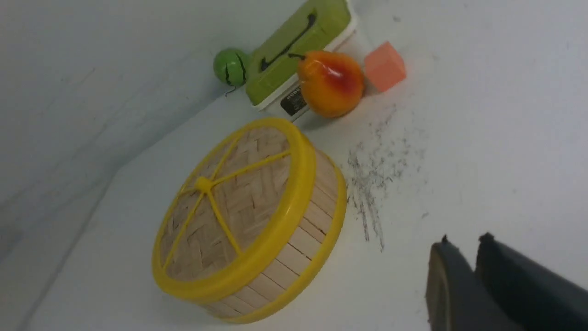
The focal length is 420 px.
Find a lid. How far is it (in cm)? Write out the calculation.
Pixel: (235, 212)
Edges: (173, 295), (297, 129)
Size in pixels = sqrt((297 - 173)**2 + (295 - 129)**2) = 207 px
True size ~ 21.3 cm
Depth = focal length * true size / size in pixels = 420 * 21.3 / 207 = 43.2 cm
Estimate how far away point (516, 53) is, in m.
0.40
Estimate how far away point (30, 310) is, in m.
1.03
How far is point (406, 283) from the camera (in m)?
0.34
